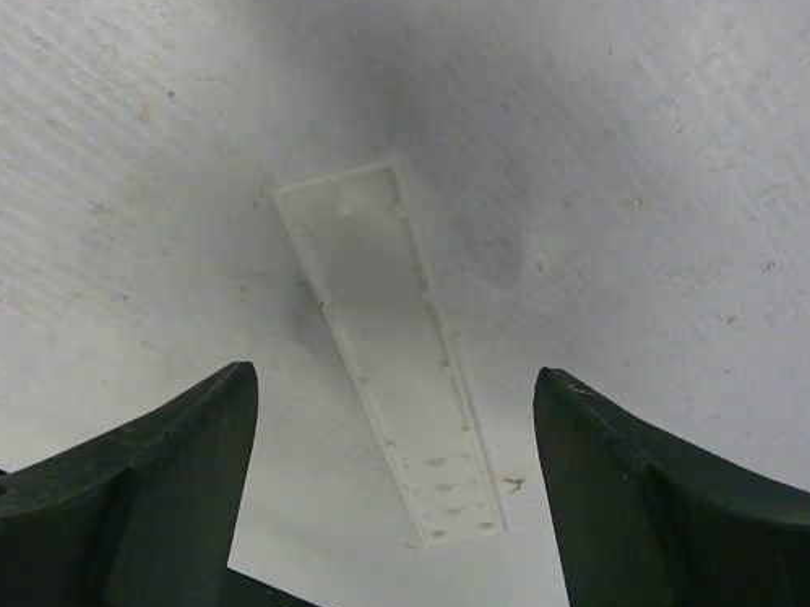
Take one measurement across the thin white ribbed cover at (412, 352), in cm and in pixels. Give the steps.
Actual span ~ 2.9 cm
Edges: (349, 372), (448, 342)
Apparent span = sqrt((448 - 349)**2 + (372 - 342)**2) = 103 px
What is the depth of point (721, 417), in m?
0.195
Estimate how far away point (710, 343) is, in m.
0.176
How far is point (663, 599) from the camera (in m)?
0.077
